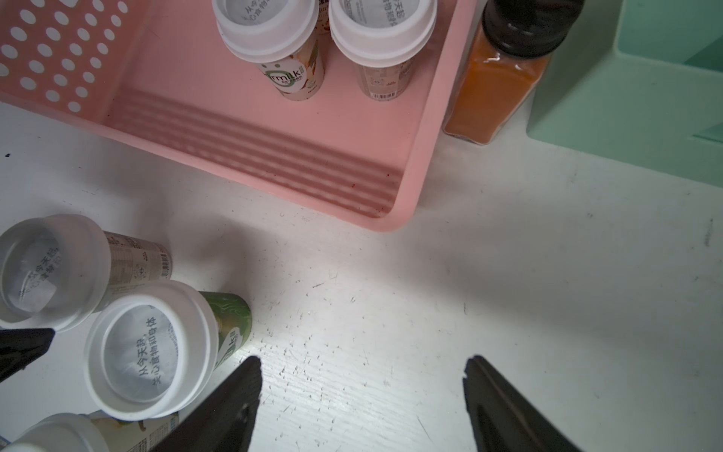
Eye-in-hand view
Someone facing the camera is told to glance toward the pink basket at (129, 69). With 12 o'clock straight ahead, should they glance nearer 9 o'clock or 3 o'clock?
3 o'clock
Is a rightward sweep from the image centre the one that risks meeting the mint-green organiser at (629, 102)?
yes
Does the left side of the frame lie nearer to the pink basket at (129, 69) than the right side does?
yes
